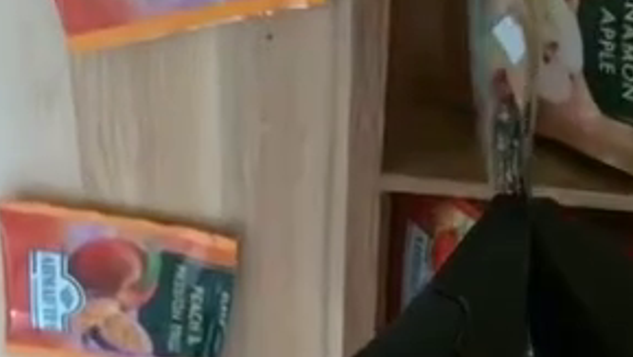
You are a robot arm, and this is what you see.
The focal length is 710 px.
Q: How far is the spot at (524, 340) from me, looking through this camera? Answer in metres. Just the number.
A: 0.065
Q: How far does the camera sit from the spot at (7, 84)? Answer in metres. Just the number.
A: 0.226
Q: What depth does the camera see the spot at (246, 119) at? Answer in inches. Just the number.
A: 8.5
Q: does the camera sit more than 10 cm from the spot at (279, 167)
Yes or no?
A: yes
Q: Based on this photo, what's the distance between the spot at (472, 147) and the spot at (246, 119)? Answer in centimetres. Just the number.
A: 7.4
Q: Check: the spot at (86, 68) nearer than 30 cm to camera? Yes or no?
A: yes
